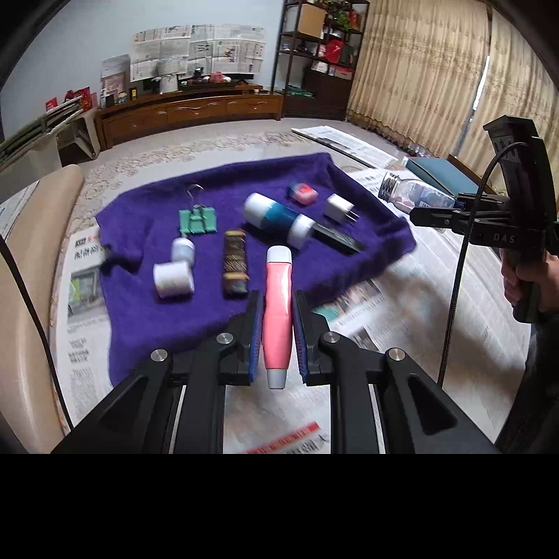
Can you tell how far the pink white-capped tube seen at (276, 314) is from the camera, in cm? 11.2 centimeters
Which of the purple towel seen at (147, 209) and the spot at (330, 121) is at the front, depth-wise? the purple towel seen at (147, 209)
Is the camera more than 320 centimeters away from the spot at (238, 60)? no
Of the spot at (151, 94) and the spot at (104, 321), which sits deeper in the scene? the spot at (151, 94)
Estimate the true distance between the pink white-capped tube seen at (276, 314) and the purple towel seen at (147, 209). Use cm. 22.2 centimeters
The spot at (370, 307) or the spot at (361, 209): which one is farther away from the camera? the spot at (361, 209)
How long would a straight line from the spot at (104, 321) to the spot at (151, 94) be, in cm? 198.3 centimeters
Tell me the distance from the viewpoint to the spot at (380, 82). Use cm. 180.0 centimeters
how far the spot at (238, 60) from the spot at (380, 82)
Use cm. 164.4 centimeters
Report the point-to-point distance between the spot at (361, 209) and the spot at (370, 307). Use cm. 15.5 centimeters
